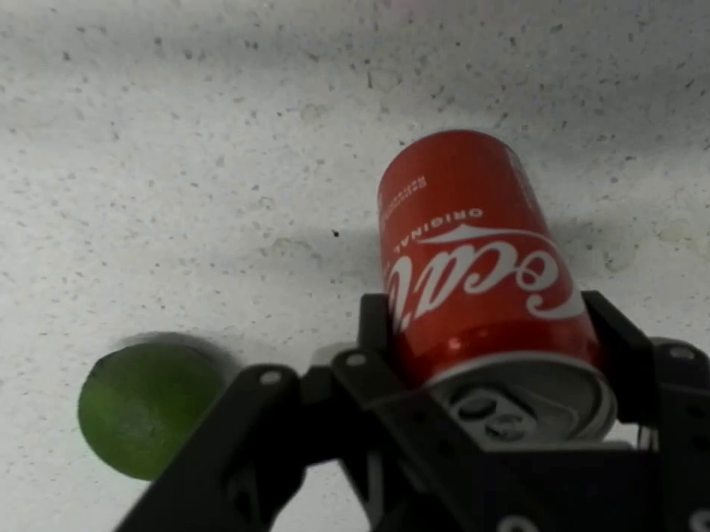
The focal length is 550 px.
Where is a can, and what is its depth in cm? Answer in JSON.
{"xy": [494, 335], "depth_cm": 12.4}
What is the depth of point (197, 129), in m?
0.195
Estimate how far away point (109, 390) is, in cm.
23.2
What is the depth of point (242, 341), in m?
0.261
